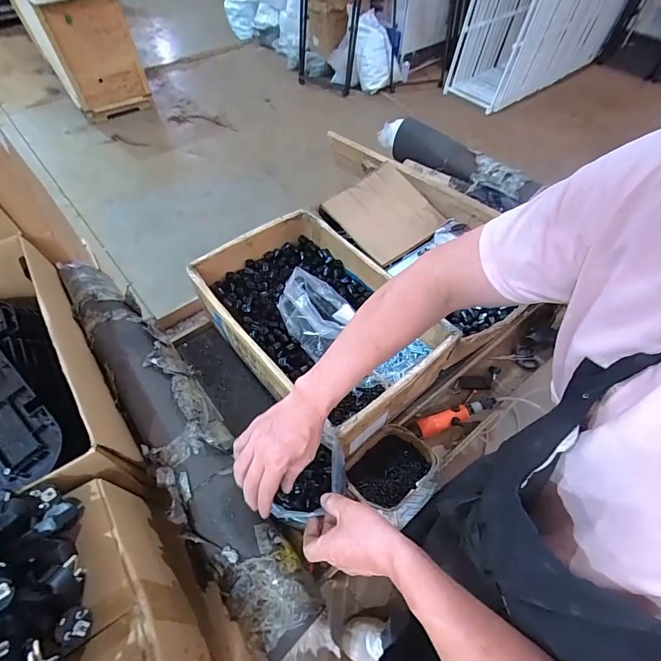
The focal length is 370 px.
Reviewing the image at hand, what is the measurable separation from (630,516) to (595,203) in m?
0.232

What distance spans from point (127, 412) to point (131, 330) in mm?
165

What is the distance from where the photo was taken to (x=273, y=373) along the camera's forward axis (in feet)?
2.290

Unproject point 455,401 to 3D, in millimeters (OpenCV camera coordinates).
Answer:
(303, 172, 904)

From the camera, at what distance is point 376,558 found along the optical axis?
435 mm

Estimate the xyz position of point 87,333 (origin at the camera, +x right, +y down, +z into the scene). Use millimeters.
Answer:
(-483, 7, 739)

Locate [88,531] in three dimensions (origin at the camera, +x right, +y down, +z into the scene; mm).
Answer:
(-307, 256, 473)

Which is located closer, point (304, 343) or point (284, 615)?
point (284, 615)

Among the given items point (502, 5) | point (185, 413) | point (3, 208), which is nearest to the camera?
point (185, 413)

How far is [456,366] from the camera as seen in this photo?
900mm

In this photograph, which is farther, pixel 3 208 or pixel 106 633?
pixel 3 208

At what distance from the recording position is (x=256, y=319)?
882mm

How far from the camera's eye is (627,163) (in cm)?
27.7

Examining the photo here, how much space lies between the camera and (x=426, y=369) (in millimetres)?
711

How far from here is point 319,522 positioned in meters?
0.548

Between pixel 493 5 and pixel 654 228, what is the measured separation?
8.557 ft

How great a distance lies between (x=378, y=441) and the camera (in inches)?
30.43

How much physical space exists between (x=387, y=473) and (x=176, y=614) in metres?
0.409

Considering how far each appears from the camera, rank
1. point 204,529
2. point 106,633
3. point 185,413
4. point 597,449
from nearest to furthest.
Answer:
point 597,449
point 106,633
point 204,529
point 185,413

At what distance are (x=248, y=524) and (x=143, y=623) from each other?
15.7 cm

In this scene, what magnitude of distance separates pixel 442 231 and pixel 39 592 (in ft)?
3.346

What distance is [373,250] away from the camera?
95.6 cm

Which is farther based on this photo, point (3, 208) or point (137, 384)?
point (3, 208)
